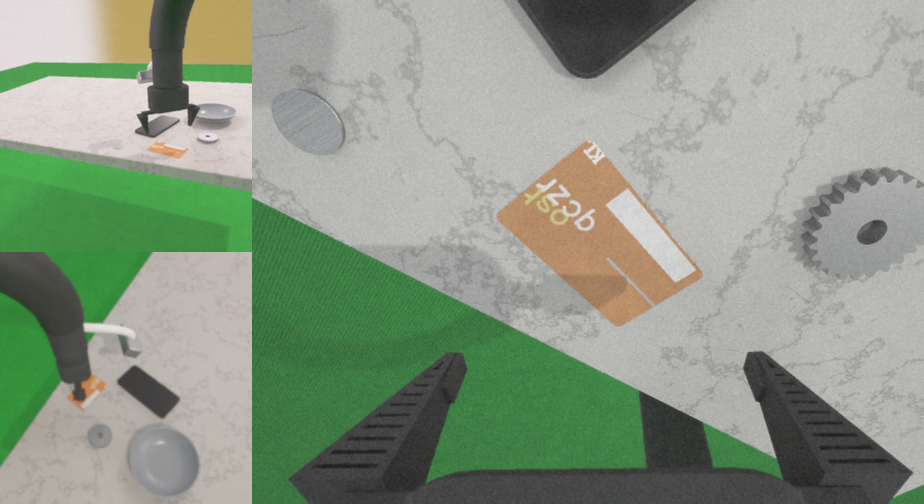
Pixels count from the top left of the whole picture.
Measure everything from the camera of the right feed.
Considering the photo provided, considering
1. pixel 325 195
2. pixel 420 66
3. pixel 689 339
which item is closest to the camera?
pixel 420 66

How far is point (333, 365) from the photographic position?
3.962 feet

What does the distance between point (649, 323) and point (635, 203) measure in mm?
71

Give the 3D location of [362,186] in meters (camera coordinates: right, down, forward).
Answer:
(-0.090, -0.026, 0.159)

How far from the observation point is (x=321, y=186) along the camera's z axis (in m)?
0.160

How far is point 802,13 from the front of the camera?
11.9 cm

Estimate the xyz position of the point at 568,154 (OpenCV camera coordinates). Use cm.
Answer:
(-0.7, -3.8, 14.8)

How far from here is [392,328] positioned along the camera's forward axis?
3.662 feet

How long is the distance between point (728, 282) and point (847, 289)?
0.063m

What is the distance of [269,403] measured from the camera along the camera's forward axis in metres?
1.316

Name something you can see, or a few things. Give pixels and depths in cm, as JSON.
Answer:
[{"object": "gear", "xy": [861, 206], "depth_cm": 14.6}, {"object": "coin", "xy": [309, 122], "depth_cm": 14.4}, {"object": "card", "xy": [599, 236], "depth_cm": 16.8}]

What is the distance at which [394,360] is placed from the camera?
119.2cm

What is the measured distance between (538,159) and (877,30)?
0.127 m

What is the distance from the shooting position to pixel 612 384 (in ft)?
4.054

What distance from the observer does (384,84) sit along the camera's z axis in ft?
0.452

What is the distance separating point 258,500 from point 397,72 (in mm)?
2316

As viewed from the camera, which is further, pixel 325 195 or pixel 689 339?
pixel 689 339

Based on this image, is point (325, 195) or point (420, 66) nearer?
point (420, 66)
